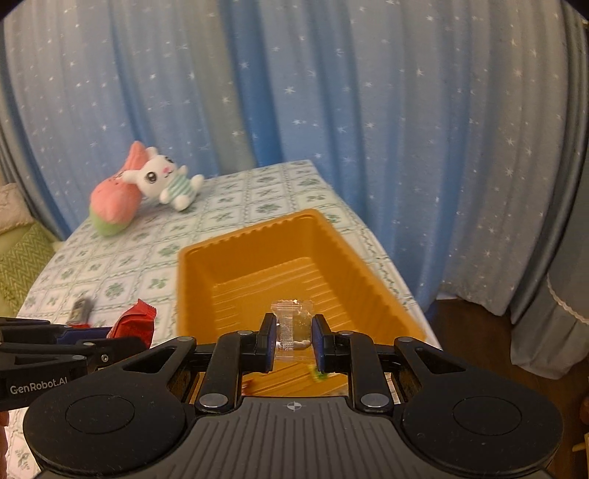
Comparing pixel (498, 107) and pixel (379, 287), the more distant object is pixel (498, 107).
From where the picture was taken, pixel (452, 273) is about 108.3 cm away.
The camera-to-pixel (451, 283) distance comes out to 112.1 cm.
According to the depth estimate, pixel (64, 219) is 111.3 cm from the camera.
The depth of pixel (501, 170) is 73.8 cm.
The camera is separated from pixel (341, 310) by 32.5 cm.
